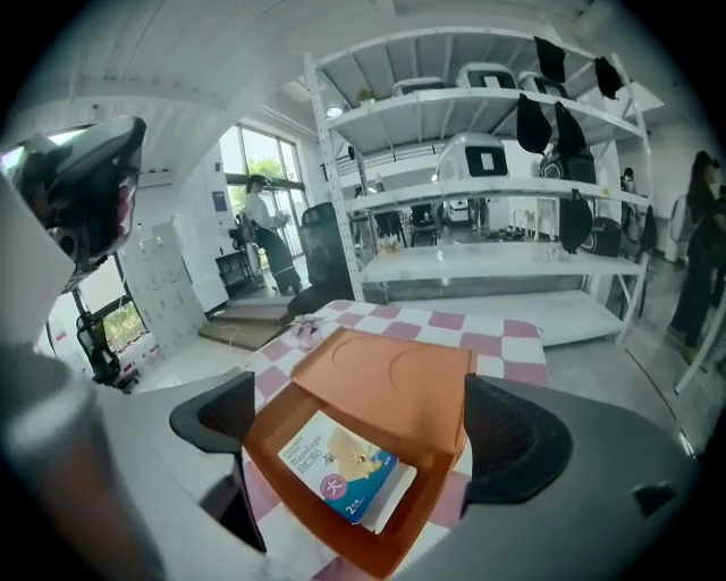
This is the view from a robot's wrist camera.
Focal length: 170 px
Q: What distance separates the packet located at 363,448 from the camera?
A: That's 0.16 m.
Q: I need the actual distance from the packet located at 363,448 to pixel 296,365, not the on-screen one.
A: 0.15 m or so.
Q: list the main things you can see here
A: gripper jaws, orange box, bandage packet, checkered cloth, metal shelves, people, windows
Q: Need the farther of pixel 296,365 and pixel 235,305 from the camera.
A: Pixel 235,305 sits farther back.
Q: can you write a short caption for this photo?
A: a gripper reaches toward an open orange box on a checkered tablecloth.
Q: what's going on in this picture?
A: a gripper is positioned around an open orange box holding a small printed packet, with white shelving and a few people in the room behind it.
